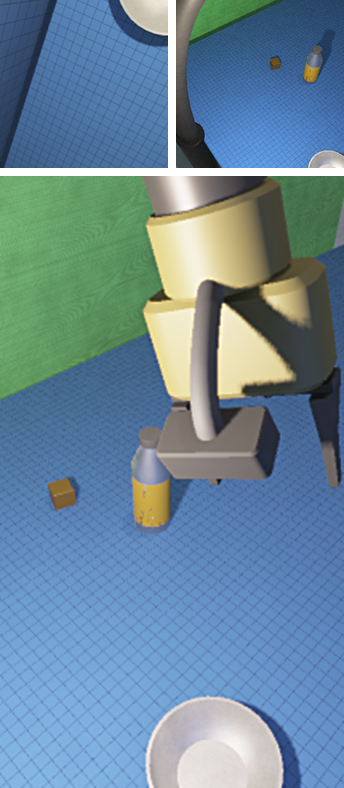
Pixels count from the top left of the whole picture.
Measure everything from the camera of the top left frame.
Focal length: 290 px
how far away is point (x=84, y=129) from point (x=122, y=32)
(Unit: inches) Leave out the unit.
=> 6.7
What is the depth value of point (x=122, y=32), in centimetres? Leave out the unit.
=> 40.8
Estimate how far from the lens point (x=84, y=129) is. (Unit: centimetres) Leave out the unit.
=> 47.7
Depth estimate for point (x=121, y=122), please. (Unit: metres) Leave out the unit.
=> 0.452
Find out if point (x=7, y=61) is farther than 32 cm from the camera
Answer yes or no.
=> yes
